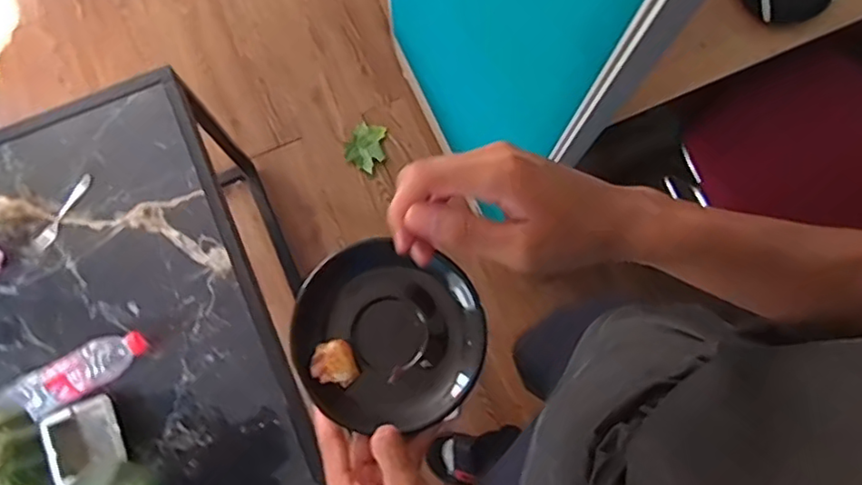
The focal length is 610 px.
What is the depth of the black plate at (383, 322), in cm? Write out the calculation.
Edge pixels: (290, 335), (487, 335)
True size ≈ 14.4 cm
Size in pixels = 487 − 290 = 197 px
Depth = focal length × true size ÷ size in pixels = 610 × 14.4 ÷ 197 = 44.6 cm
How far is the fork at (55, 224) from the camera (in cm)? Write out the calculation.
Edge pixels: (92, 177), (36, 249)
True size ≈ 14.9 cm
Size in pixels = √((92 − 36)² + (249 − 177)²) = 91 px
Depth = focal length × true size ÷ size in pixels = 610 × 14.9 ÷ 91 = 99.9 cm
